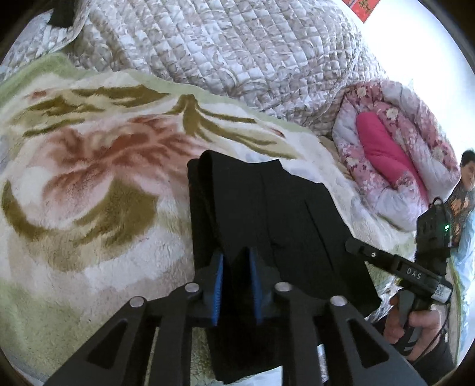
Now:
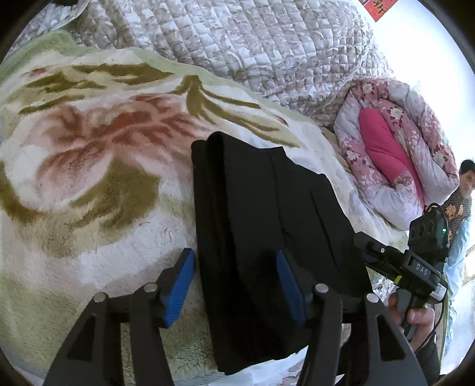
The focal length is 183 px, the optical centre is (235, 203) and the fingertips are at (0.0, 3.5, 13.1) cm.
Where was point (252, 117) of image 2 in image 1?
[248, 132]
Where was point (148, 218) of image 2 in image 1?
[148, 234]
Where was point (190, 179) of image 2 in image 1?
[187, 197]
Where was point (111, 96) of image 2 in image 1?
[109, 119]
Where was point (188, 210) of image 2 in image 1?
[186, 226]
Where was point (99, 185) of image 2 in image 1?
[101, 204]
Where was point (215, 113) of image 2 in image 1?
[211, 131]
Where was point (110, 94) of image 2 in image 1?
[109, 116]
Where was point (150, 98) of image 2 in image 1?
[148, 119]
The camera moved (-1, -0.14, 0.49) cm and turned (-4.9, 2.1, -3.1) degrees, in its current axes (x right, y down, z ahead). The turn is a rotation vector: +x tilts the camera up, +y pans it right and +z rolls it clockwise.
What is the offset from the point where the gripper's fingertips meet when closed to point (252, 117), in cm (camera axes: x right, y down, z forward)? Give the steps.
In image 1: (248, 132)
Lens distortion: small
Corrected for the turn = (248, 132) rotated by (4.9, -2.1, 3.1) degrees = (246, 114)
Parallax in x = 246 − 252 = -6 px, too small to triangulate
Depth ≈ 29.6 cm
Right of the camera ≈ 3.1 cm
Down from the camera ≈ -15.2 cm
Offset = (right, down, depth) − fingertips = (3.1, -15.2, 29.6) − (0.0, 3.5, 13.1) = (3.1, -18.7, 16.5) cm
Would closing now pinch that exact spot? no
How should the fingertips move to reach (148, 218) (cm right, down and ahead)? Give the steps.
In image 1: (148, 234)
Lens distortion: too large to triangulate
Depth ≈ 12.0 cm
Right of the camera ≈ -6.2 cm
Down from the camera ≈ 1.0 cm
Offset = (right, down, depth) − fingertips = (-6.2, 1.0, 12.0) − (0.0, 3.5, 13.1) = (-6.2, -2.5, -1.1) cm
Would closing now pinch that exact spot? no
